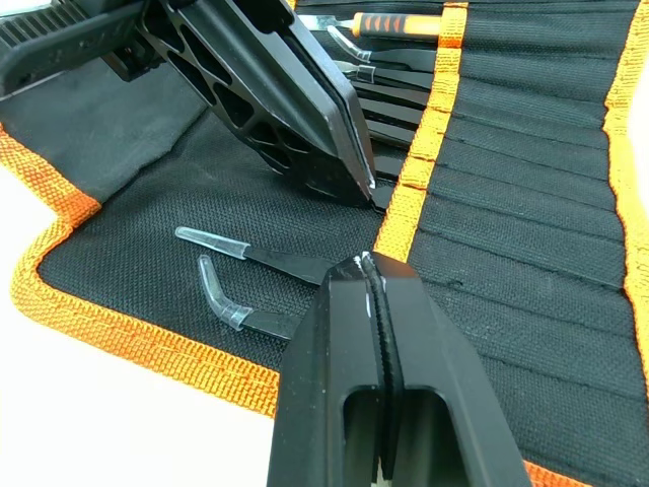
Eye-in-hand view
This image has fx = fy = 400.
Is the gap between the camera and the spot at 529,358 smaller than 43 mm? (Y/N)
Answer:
N.
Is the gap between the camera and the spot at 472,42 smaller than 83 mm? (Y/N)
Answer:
N.
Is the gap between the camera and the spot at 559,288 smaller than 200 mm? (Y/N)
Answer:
Y.
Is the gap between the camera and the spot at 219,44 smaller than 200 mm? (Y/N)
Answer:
Y.
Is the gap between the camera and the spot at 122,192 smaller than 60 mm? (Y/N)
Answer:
N.
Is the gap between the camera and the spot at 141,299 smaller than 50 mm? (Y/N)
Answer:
N.
